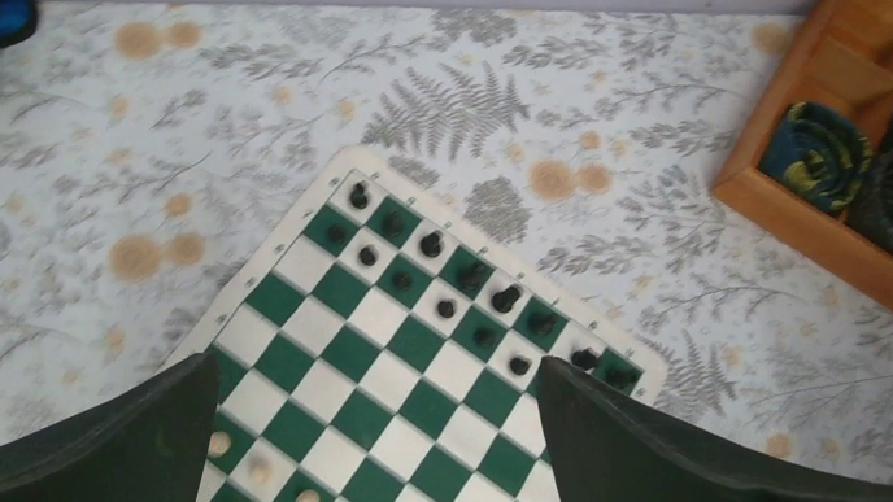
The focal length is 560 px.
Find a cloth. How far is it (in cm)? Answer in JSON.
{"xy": [815, 158], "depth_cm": 48.1}
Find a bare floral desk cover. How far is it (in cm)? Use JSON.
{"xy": [55, 208], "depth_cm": 44.8}
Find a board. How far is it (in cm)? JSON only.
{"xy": [379, 407], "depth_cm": 43.2}
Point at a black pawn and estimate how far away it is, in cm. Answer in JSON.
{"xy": [432, 240], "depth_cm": 46.3}
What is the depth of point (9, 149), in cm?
45.5
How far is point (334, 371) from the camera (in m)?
0.435
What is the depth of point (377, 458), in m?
0.423
